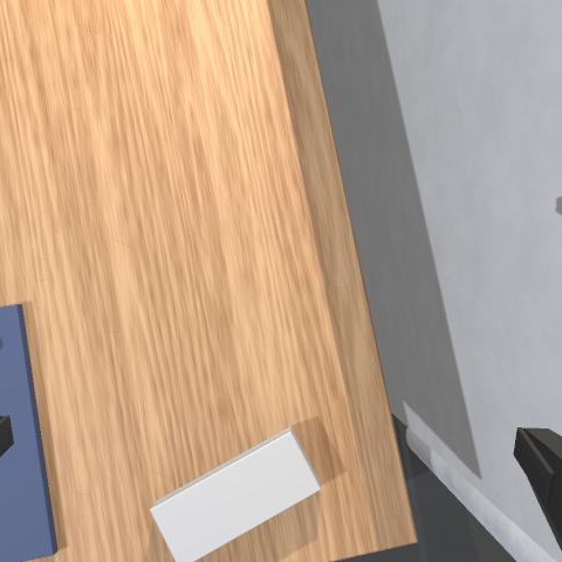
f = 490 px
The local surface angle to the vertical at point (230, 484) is 90 deg.
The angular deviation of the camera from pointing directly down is 5 deg.
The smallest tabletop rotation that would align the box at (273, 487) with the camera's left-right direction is 28 deg.
